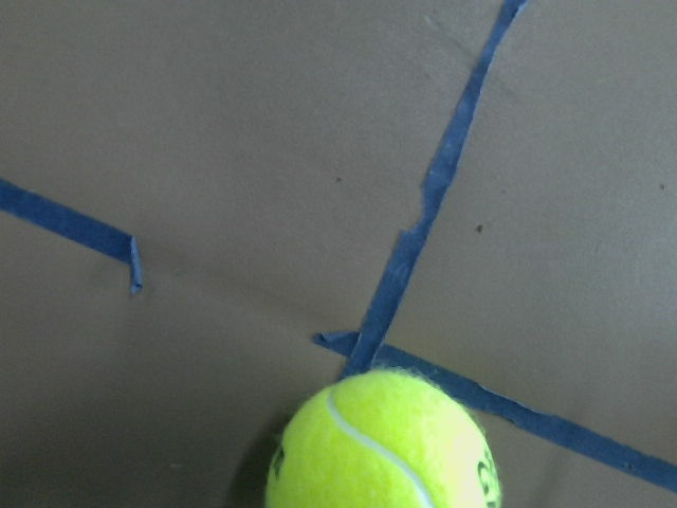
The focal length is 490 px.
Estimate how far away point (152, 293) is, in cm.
17.3
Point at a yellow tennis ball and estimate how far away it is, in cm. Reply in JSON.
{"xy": [382, 439], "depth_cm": 12.4}
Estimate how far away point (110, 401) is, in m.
0.173
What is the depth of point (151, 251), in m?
0.172
